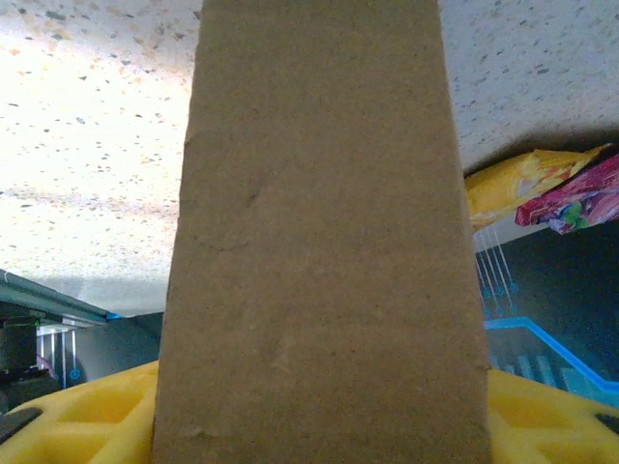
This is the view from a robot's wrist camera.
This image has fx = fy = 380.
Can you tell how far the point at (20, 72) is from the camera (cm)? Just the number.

11.0

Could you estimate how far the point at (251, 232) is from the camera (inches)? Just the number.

2.4

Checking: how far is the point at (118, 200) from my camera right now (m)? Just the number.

0.209

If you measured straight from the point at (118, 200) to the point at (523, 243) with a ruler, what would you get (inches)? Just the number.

26.4

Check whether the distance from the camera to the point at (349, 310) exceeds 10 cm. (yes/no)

no

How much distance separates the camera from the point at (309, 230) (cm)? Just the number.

6.0

